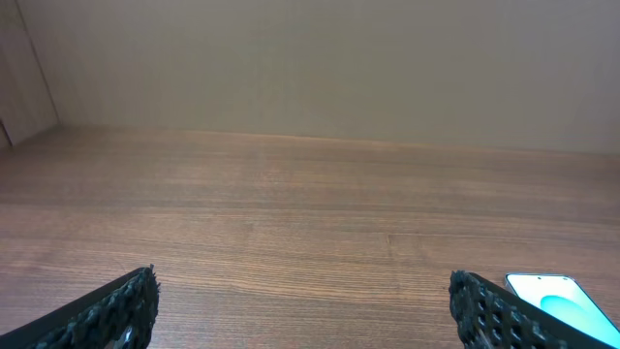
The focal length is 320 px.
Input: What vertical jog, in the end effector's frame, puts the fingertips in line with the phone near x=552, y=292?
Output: Down 16.3 centimetres
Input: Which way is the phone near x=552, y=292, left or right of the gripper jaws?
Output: Right
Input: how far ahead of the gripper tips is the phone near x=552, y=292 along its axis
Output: 15.2 centimetres
